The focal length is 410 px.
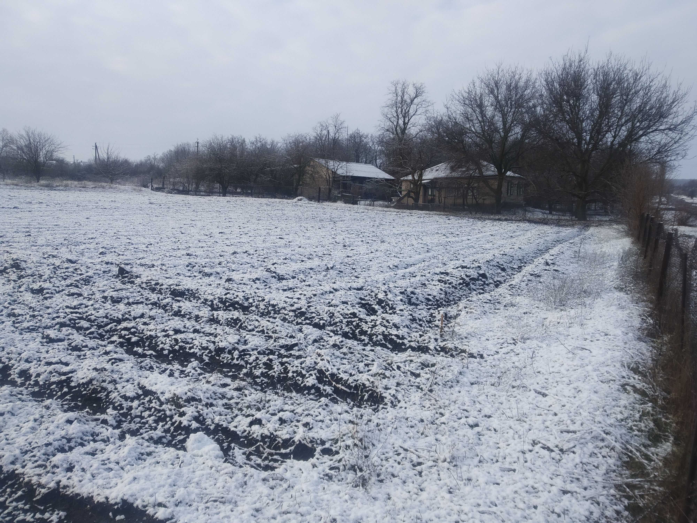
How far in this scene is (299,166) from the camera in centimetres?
4762

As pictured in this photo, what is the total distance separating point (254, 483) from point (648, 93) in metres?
34.6

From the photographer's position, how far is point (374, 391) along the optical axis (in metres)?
4.49

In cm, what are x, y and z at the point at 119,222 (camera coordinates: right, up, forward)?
(-765, 132, 1357)

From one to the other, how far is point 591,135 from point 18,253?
3319 cm

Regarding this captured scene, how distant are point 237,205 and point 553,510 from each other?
79.8ft

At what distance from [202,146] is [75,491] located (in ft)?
175

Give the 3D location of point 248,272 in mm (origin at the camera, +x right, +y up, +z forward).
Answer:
(-1909, -212, 7770)

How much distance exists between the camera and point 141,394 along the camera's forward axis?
411 centimetres

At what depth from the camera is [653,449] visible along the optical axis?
349 centimetres

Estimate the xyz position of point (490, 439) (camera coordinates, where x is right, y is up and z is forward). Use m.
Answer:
(1.31, -1.64, 3.73)

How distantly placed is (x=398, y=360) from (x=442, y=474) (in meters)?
1.95

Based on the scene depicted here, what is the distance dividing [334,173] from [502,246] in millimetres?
36740

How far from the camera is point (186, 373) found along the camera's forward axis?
454 centimetres

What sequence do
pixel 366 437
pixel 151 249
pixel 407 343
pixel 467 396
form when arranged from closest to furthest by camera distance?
pixel 366 437 < pixel 467 396 < pixel 407 343 < pixel 151 249

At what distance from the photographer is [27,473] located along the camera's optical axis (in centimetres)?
302

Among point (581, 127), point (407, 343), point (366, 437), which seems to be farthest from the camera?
point (581, 127)

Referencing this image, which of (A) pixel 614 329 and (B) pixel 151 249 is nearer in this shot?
(A) pixel 614 329

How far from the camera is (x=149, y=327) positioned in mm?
5441

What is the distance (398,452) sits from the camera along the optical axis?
3.55 meters

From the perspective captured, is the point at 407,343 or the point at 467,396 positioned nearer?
the point at 467,396

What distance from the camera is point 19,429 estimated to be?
3.45 meters

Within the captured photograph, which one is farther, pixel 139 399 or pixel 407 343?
pixel 407 343
